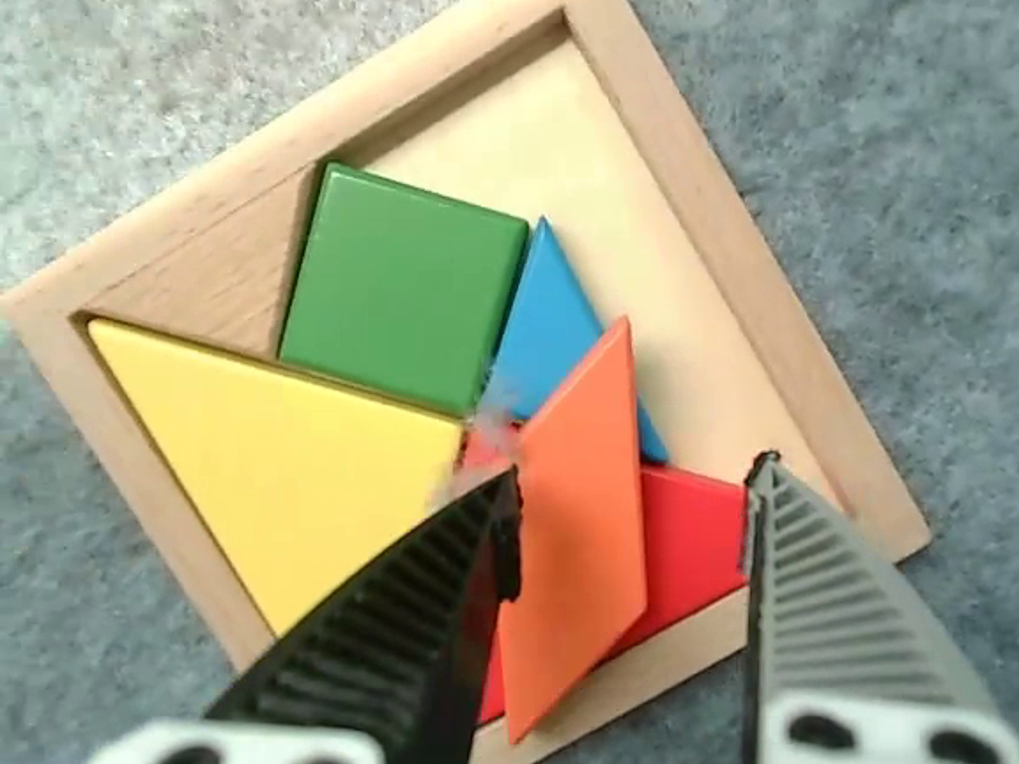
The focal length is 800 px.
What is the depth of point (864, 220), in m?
0.144
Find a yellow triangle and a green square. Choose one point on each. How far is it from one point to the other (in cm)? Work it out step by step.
Yellow triangle: at (285, 466), depth ≈ 14.1 cm
Green square: at (404, 290), depth ≈ 13.7 cm
Gap in the image plane ≈ 3.7 cm
Depth gap = 14.1 − 13.7 = 0.4 cm
Total distance = √(gap in the image plane² + depth gap²) = √(3.7² + 0.4²) = 3.7 cm
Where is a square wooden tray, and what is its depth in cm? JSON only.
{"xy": [743, 253], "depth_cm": 13.7}
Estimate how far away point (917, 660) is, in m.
0.083
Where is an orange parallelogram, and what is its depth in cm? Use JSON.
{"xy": [575, 519], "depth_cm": 13.3}
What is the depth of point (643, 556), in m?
0.131
